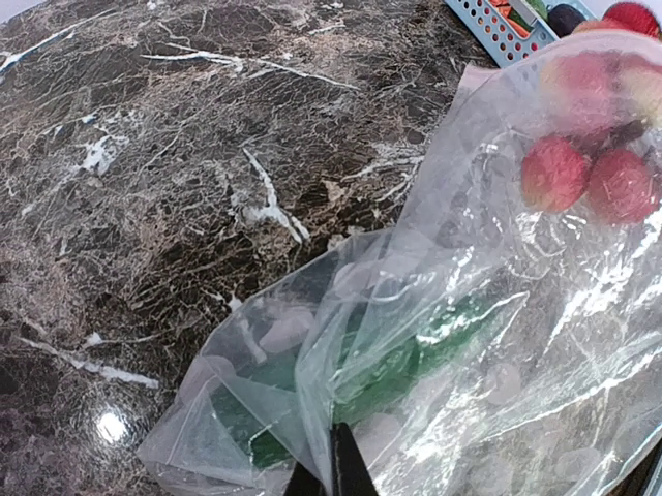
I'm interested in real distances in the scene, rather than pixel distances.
**how far is it the point at (382, 230) to the point at (189, 99)**
15.4 centimeters

**Using depth, how far is the point at (60, 384) from the point at (22, 291)?**
5.7 centimeters

**Which is nearest the camera out of the point at (167, 420) and the point at (382, 230)?**
the point at (167, 420)

**What distance separates the point at (189, 99) from the camera?**
21.4 centimeters

**Along the viewing direction, how far away is the point at (60, 384)?**
13.9 centimeters

**Of the point at (559, 479) and the point at (22, 291), which lies nearer to the camera?**
the point at (22, 291)

**How far does the camera sit from the point at (322, 193)?**
21.2 centimeters

